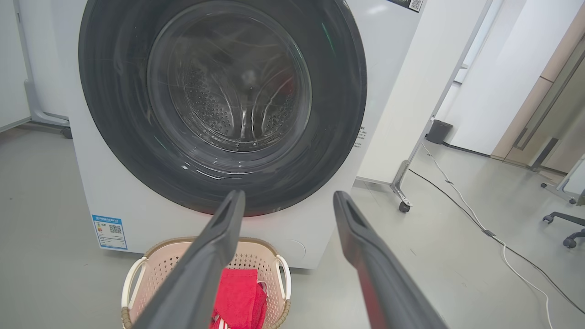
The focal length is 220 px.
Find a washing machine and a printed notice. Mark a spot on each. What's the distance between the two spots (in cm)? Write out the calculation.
Washing machine: at (228, 90), depth ≈ 43.2 cm
Printed notice: at (108, 225), depth ≈ 51.4 cm
Offset across the image ≈ 42.0 cm
Depth offset = 51.4 - 43.2 = 8.2 cm
Straight-line distance = √(offset across the image² + depth offset²) = √(42.0² + 8.2²) = 42.8 cm
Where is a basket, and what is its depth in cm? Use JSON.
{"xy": [257, 255], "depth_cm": 50.6}
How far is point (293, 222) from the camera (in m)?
0.55
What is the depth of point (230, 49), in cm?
39.2
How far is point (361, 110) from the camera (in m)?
0.39
